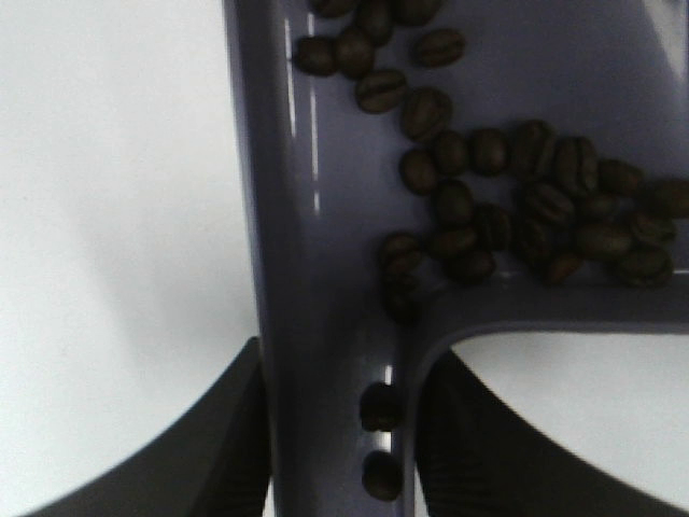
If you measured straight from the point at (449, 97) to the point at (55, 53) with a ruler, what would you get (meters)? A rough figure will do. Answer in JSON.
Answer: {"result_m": 0.09}
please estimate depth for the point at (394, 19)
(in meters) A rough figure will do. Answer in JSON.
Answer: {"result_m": 0.11}
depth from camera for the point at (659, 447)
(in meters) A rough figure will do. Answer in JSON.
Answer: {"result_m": 0.13}
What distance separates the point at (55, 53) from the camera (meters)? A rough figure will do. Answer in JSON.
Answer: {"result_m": 0.12}
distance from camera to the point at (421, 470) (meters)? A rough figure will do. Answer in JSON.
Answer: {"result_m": 0.11}
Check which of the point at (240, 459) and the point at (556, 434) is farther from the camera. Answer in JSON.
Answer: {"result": "point at (556, 434)"}
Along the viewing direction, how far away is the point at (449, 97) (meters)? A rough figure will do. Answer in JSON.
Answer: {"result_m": 0.11}
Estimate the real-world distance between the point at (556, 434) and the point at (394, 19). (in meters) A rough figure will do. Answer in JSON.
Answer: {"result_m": 0.10}
